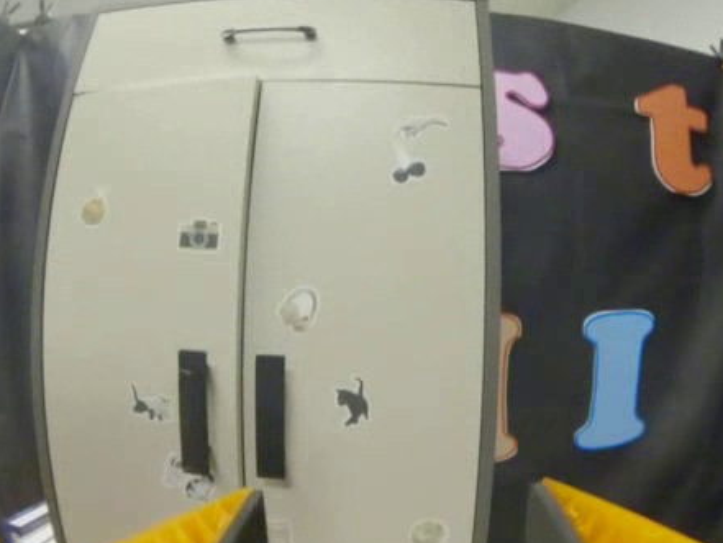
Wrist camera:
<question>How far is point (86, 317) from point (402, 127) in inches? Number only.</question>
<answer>16.7</answer>
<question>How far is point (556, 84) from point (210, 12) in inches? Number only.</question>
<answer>28.0</answer>
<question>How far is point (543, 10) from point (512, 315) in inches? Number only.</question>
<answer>100.1</answer>
